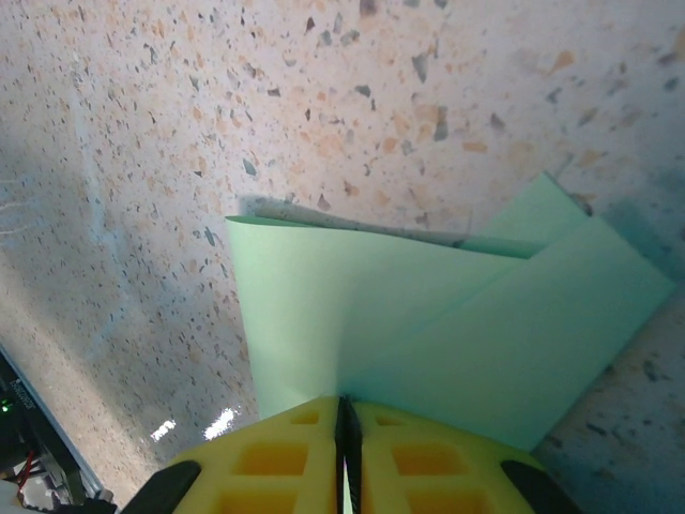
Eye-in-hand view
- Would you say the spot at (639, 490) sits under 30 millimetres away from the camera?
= No
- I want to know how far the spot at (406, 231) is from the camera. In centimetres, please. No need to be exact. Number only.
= 7
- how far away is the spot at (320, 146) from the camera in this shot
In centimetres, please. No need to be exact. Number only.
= 8
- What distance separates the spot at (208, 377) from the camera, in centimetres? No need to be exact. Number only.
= 13
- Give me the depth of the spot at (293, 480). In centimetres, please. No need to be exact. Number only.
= 6
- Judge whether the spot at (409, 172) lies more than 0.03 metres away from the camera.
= Yes
